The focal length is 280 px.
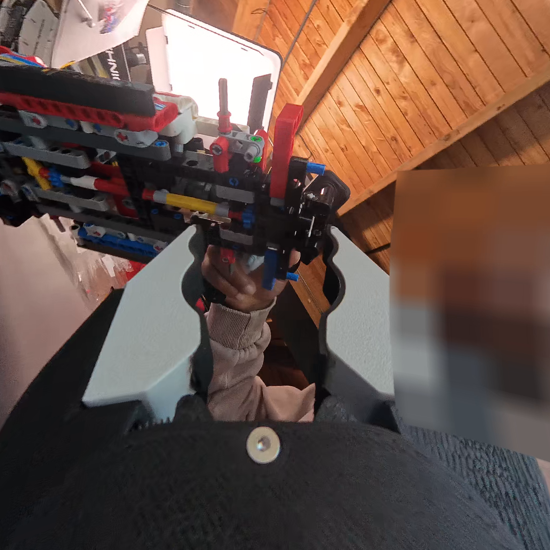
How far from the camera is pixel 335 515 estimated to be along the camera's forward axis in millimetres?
46

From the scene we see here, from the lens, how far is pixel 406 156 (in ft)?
8.69

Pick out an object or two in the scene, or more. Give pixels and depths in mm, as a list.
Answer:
- upright red beam (283, 151): 122 mm
- lego model (133, 165): 139 mm

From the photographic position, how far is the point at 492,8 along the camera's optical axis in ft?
5.73

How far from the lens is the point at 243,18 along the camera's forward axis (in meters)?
2.96

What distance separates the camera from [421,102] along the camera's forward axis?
232.6cm

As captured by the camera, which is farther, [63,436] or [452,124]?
[452,124]

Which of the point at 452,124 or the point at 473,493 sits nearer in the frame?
the point at 473,493

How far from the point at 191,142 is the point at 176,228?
0.05m

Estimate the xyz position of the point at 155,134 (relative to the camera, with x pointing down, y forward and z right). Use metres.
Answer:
(-0.067, 0.125, -0.057)

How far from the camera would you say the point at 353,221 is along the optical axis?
3564mm

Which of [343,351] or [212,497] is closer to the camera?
[212,497]

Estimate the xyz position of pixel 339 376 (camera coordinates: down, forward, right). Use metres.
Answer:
(0.025, 0.073, 0.016)

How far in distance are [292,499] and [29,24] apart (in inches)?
25.60

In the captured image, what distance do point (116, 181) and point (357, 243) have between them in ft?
12.15

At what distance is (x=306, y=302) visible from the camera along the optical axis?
4.59m

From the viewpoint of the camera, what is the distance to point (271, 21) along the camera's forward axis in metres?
3.02
